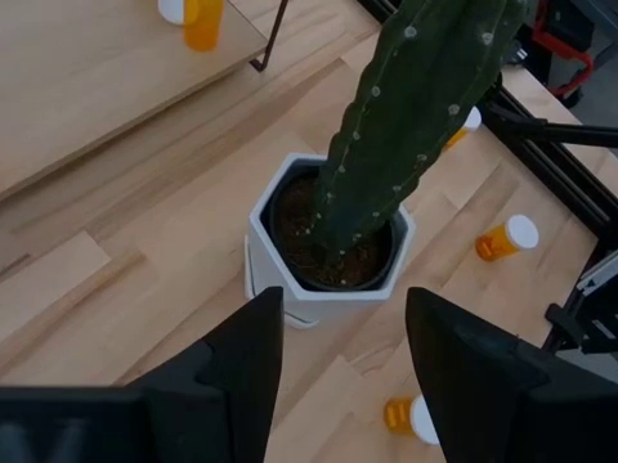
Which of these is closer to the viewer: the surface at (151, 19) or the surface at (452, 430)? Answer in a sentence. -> The nearer to the camera, of the surface at (151, 19) and the surface at (452, 430), is the surface at (452, 430).
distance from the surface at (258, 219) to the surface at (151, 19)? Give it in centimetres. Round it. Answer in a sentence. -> The real-world distance between the surface at (258, 219) and the surface at (151, 19) is approximately 31 centimetres.
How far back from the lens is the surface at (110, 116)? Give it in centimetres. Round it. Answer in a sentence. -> The z-distance from the camera to the surface at (110, 116) is 42 centimetres.
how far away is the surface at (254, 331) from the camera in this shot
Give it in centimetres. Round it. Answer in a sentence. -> From the lens, the surface at (254, 331) is about 8 centimetres away.
